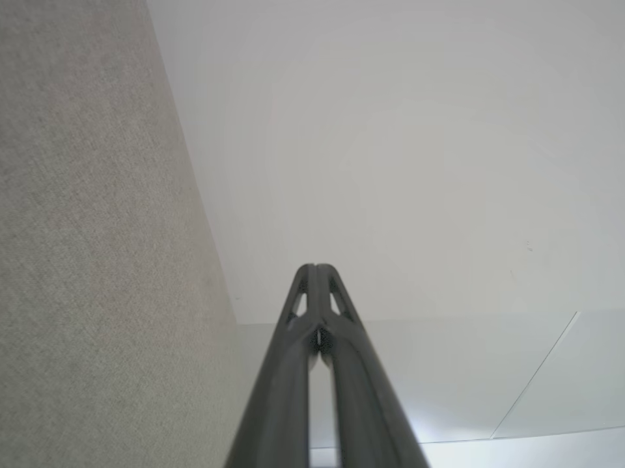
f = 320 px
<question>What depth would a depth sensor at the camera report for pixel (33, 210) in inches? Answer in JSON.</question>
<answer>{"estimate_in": 6.5}</answer>
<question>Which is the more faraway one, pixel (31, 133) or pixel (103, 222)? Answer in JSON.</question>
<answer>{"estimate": "pixel (103, 222)"}</answer>
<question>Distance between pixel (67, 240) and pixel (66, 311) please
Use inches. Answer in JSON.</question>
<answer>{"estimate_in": 1.6}</answer>
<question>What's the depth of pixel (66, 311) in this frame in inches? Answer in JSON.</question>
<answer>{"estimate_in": 7.3}</answer>
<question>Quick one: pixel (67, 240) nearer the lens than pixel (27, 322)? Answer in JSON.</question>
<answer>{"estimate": false}</answer>
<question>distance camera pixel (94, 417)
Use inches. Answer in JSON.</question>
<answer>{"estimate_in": 8.2}</answer>
